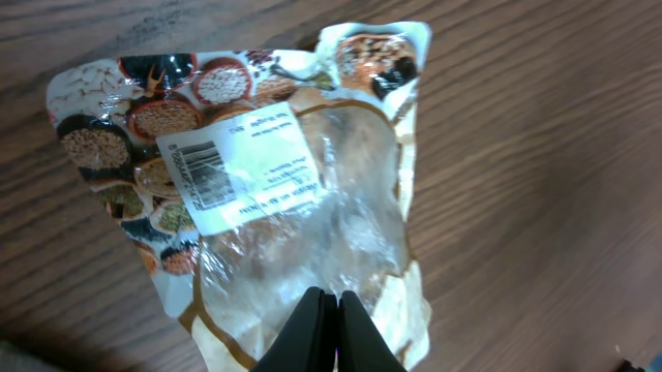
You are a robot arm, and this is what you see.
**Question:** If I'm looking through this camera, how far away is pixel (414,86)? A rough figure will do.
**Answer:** approx. 6 inches

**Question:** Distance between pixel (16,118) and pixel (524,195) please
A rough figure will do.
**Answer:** approx. 12 inches

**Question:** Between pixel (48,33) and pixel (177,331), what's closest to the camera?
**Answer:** pixel (48,33)

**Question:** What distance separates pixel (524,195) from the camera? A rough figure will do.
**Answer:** approx. 10 inches

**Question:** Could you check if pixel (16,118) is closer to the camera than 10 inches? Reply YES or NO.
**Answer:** YES

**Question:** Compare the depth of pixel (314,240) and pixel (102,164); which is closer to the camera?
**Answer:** pixel (102,164)

